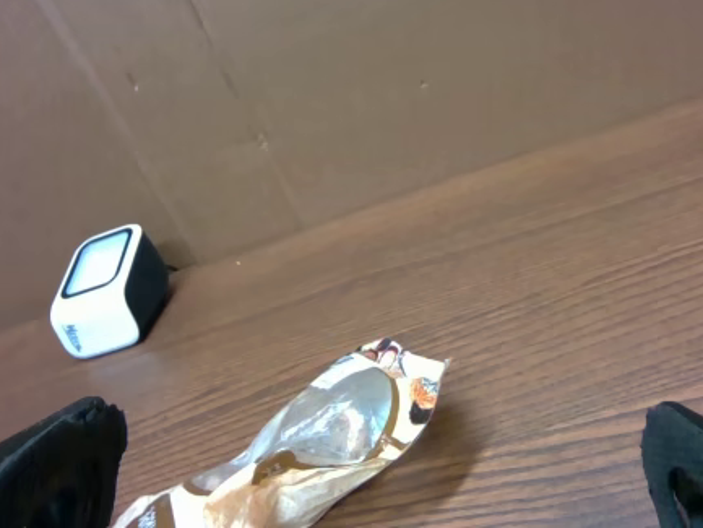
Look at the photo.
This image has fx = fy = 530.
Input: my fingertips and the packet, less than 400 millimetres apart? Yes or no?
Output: Yes.
